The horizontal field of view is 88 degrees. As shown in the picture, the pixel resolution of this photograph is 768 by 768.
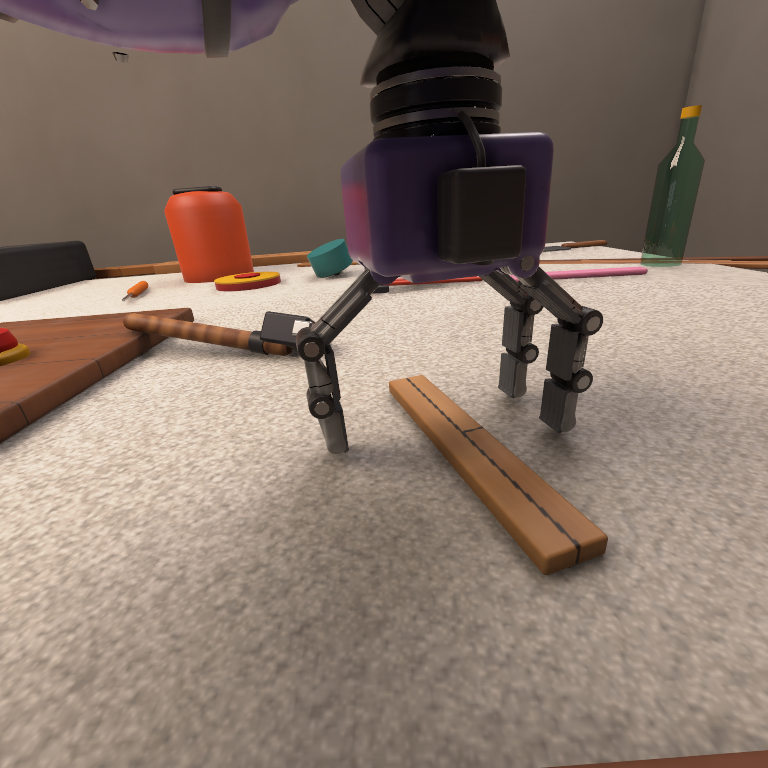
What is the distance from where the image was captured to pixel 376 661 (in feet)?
0.453

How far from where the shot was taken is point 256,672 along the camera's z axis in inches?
5.42

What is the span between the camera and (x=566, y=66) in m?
1.426

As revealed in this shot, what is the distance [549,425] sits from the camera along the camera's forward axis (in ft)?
0.837

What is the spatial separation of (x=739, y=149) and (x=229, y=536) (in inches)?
72.43

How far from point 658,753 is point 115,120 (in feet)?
6.605

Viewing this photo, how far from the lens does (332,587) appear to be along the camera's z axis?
16.7 cm

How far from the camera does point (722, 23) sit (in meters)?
1.308

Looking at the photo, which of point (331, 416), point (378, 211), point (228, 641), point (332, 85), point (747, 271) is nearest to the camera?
point (228, 641)

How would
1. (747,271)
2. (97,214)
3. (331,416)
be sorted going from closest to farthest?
(331,416), (747,271), (97,214)

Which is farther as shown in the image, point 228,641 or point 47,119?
point 47,119

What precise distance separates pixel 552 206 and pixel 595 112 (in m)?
0.339

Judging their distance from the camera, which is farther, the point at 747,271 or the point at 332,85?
the point at 332,85

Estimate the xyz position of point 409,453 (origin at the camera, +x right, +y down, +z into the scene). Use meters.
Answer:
(0.016, 0.044, 0.253)

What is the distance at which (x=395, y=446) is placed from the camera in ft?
0.857

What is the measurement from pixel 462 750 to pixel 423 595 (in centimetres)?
5.1

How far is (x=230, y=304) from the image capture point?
747mm

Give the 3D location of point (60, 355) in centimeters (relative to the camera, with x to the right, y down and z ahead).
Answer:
(-35.1, -3.1, 43.0)

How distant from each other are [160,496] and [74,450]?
11.1cm

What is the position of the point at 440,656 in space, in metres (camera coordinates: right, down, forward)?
(0.020, 0.095, 0.138)

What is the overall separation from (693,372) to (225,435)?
1.246 ft

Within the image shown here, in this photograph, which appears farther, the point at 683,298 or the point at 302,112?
the point at 302,112

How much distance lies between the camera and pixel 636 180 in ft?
5.193
